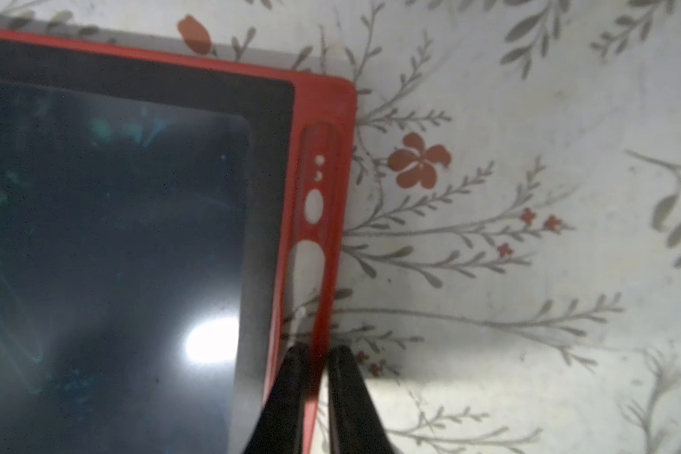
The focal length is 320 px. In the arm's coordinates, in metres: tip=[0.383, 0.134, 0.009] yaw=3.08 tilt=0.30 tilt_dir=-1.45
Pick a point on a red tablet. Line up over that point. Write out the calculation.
Red tablet: pixel (111, 187)
Spot straight below the gripper: (325, 364)
Gap right in the image ≈ -0.058 m
Gap up in the image ≈ 0.051 m
Image right, in the arm's axes = (cos(yaw), sin(yaw)) = (cos(3.08), sin(3.08)) = (-0.998, 0.062)
Image up, in the arm's axes = (-sin(yaw), cos(yaw)) = (-0.062, -0.998)
Move = gap right · image right + gap up · image up = -0.058 · (-0.998, 0.062) + 0.051 · (-0.062, -0.998) = (0.055, -0.054) m
New position = tip + move = (0.383, 0.134) + (0.055, -0.054) = (0.438, 0.080) m
Length of the move = √(0.055² + (-0.054)²) = 0.077 m
Already lined up (within 0.02 m)? 0.077 ≥ 0.02, so no
